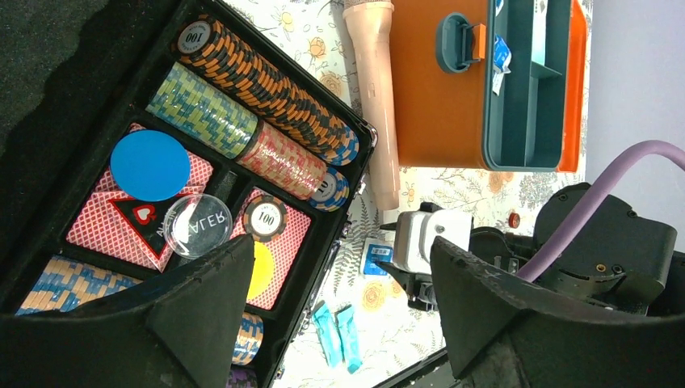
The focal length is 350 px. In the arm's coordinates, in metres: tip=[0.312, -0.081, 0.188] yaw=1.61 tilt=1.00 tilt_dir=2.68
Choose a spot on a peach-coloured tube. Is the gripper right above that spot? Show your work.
Peach-coloured tube: at (367, 16)
Spot straight below the gripper: (222, 213)
Gap right in the image ≈ 0.128 m
Gap up in the image ≈ 0.181 m
Image right, in the arm's axes = (cos(yaw), sin(yaw)) = (cos(1.61), sin(1.61)) = (-0.039, 0.999)
Image up, in the arm's axes = (-sin(yaw), cos(yaw)) = (-0.999, -0.039)
Move = gap right × image right + gap up × image up = 0.128 × (-0.039, 0.999) + 0.181 × (-0.999, -0.039) = (-0.186, 0.121) m
Target = tip + move = (0.312, -0.081) + (-0.186, 0.121) = (0.126, 0.040) m
Length of the move = √((-0.186)² + 0.121²) = 0.222 m
Lined up (within 0.02 m)? 0.222 ≥ 0.02, so no
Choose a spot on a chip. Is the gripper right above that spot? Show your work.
Chip: at (265, 216)
Spot straight below the gripper: (222, 213)
Gap right in the image ≈ 0.036 m
Gap up in the image ≈ -0.003 m
Image right, in the arm's axes = (cos(yaw), sin(yaw)) = (cos(1.61), sin(1.61)) = (-0.039, 0.999)
Image up, in the arm's axes = (-sin(yaw), cos(yaw)) = (-0.999, -0.039)
Move = gap right × image right + gap up × image up = 0.036 × (-0.039, 0.999) + (-0.003) × (-0.999, -0.039) = (0.002, 0.036) m
Target = tip + move = (0.312, -0.081) + (0.002, 0.036) = (0.314, -0.045) m
Length of the move = √(0.002² + 0.036²) = 0.036 m
Lined up (within 0.02 m)? 0.036 ≥ 0.02, so no
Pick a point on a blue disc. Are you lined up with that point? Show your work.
Blue disc: at (149, 161)
Spot straight below the gripper: (222, 213)
Gap right in the image ≈ -0.052 m
Gap up in the image ≈ 0.039 m
Image right, in the arm's axes = (cos(yaw), sin(yaw)) = (cos(1.61), sin(1.61)) = (-0.039, 0.999)
Image up, in the arm's axes = (-sin(yaw), cos(yaw)) = (-0.999, -0.039)
Move = gap right × image right + gap up × image up = -0.052 × (-0.039, 0.999) + 0.039 × (-0.999, -0.039) = (-0.037, -0.053) m
Target = tip + move = (0.312, -0.081) + (-0.037, -0.053) = (0.275, -0.134) m
Length of the move = √((-0.037)² + (-0.053)²) = 0.065 m
Lined up (within 0.02 m)? 0.065 ≥ 0.02, so no
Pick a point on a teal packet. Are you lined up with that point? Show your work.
Teal packet: at (329, 337)
Spot straight below the gripper: (222, 213)
Gap right in the image ≈ 0.118 m
Gap up in the image ≈ -0.139 m
Image right, in the arm's axes = (cos(yaw), sin(yaw)) = (cos(1.61), sin(1.61)) = (-0.039, 0.999)
Image up, in the arm's axes = (-sin(yaw), cos(yaw)) = (-0.999, -0.039)
Move = gap right × image right + gap up × image up = 0.118 × (-0.039, 0.999) + (-0.139) × (-0.999, -0.039) = (0.134, 0.123) m
Target = tip + move = (0.312, -0.081) + (0.134, 0.123) = (0.446, 0.042) m
Length of the move = √(0.134² + 0.123²) = 0.182 m
Lined up (within 0.02 m)? 0.182 ≥ 0.02, so no
